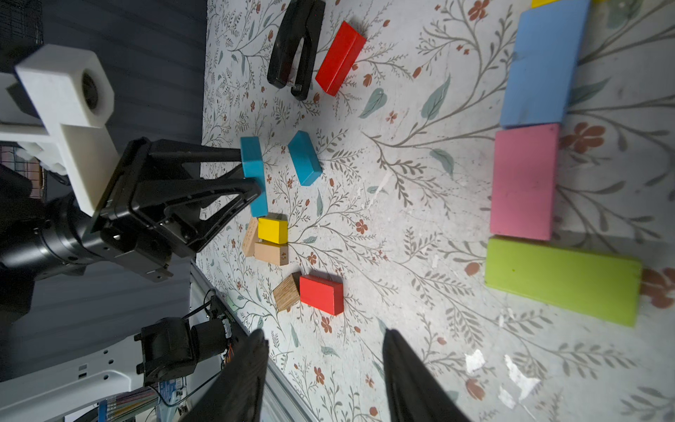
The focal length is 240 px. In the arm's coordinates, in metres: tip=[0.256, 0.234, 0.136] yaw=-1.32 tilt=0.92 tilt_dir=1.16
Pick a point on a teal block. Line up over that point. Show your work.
Teal block: at (251, 155)
Spot straight below the gripper: (447, 284)
Gap right in the picture ≈ -0.095 m
Gap up in the picture ≈ 0.089 m
Picture right, in the arm's axes = (cos(yaw), sin(yaw)) = (cos(-1.32), sin(-1.32)) = (0.248, -0.969)
Picture up, in the arm's axes = (-sin(yaw), cos(yaw)) = (0.969, 0.248)
Move = gap right × picture right + gap up × picture up = -0.095 × (0.248, -0.969) + 0.089 × (0.969, 0.248) = (0.063, 0.114) m
Target = tip + move = (0.256, 0.234) + (0.063, 0.114) = (0.319, 0.348) m
Distance to move = √(0.063² + 0.114²) = 0.130 m
Lined up before moving (within 0.02 m)? 0.130 ≥ 0.02, so no
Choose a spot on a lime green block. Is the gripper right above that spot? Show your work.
Lime green block: at (589, 283)
Spot straight below the gripper: (447, 284)
Gap right in the picture ≈ 0.075 m
Gap up in the picture ≈ 0.017 m
Picture right, in the arm's axes = (cos(yaw), sin(yaw)) = (cos(-1.32), sin(-1.32)) = (0.248, -0.969)
Picture up, in the arm's axes = (-sin(yaw), cos(yaw)) = (0.969, 0.248)
Move = gap right × picture right + gap up × picture up = 0.075 × (0.248, -0.969) + 0.017 × (0.969, 0.248) = (0.035, -0.068) m
Target = tip + move = (0.256, 0.234) + (0.035, -0.068) = (0.291, 0.166) m
Distance to move = √(0.035² + (-0.068)²) = 0.076 m
Lined up (within 0.02 m)? 0.076 ≥ 0.02, so no
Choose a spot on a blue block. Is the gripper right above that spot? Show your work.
Blue block: at (549, 37)
Spot straight below the gripper: (447, 284)
Gap right in the picture ≈ 0.063 m
Gap up in the picture ≈ 0.140 m
Picture right, in the arm's axes = (cos(yaw), sin(yaw)) = (cos(-1.32), sin(-1.32)) = (0.248, -0.969)
Picture up, in the arm's axes = (-sin(yaw), cos(yaw)) = (0.969, 0.248)
Move = gap right × picture right + gap up × picture up = 0.063 × (0.248, -0.969) + 0.140 × (0.969, 0.248) = (0.151, -0.026) m
Target = tip + move = (0.256, 0.234) + (0.151, -0.026) = (0.407, 0.208) m
Distance to move = √(0.151² + (-0.026)²) = 0.153 m
Lined up (within 0.02 m)? 0.153 ≥ 0.02, so no
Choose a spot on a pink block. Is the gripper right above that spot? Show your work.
Pink block: at (526, 147)
Spot straight below the gripper: (447, 284)
Gap right in the picture ≈ 0.052 m
Gap up in the picture ≈ 0.086 m
Picture right, in the arm's axes = (cos(yaw), sin(yaw)) = (cos(-1.32), sin(-1.32)) = (0.248, -0.969)
Picture up, in the arm's axes = (-sin(yaw), cos(yaw)) = (0.969, 0.248)
Move = gap right × picture right + gap up × picture up = 0.052 × (0.248, -0.969) + 0.086 × (0.969, 0.248) = (0.096, -0.029) m
Target = tip + move = (0.256, 0.234) + (0.096, -0.029) = (0.352, 0.205) m
Distance to move = √(0.096² + (-0.029)²) = 0.100 m
Lined up (within 0.02 m)? 0.100 ≥ 0.02, so no
